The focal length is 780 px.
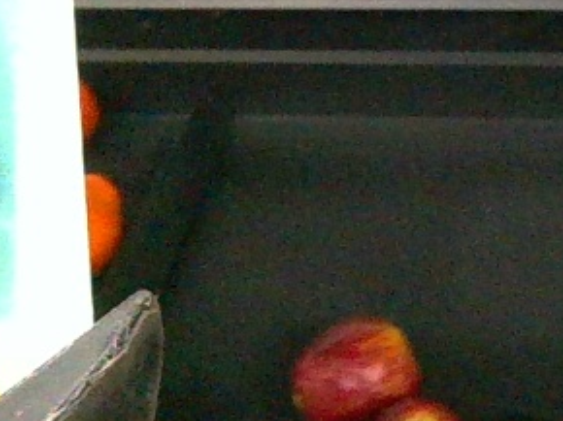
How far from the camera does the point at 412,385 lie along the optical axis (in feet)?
1.749

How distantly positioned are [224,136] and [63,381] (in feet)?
2.309

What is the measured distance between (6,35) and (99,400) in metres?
0.325

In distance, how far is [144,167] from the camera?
23.62 inches

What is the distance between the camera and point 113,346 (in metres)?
0.090

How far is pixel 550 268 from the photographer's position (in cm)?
65.3

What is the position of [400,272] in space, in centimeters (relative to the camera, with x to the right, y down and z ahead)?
(10.4, 5.4, 67.0)

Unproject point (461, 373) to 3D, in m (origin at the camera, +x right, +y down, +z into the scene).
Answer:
(0.134, 0.122, 0.572)

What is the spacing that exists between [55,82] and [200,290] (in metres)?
0.256

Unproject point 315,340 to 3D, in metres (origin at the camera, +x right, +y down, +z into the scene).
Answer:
(0.025, 0.089, 0.541)

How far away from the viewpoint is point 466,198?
739 mm

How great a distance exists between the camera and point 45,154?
27.2cm

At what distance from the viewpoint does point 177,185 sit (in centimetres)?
54.6

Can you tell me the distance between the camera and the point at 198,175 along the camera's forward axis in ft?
2.072

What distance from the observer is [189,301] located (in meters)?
0.497
